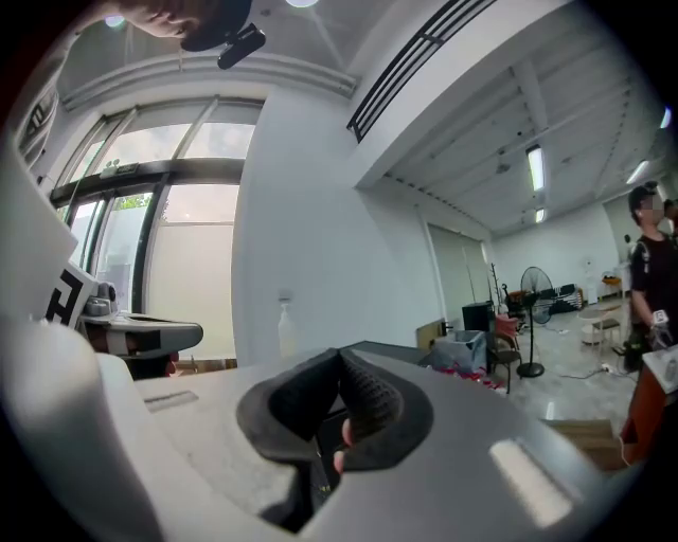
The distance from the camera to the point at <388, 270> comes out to 5.3ft.
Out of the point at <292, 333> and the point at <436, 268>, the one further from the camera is the point at <436, 268>.
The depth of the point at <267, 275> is 3.6ft.
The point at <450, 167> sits 5.4ft from the camera.
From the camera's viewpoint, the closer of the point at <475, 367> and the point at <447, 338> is the point at <475, 367>.
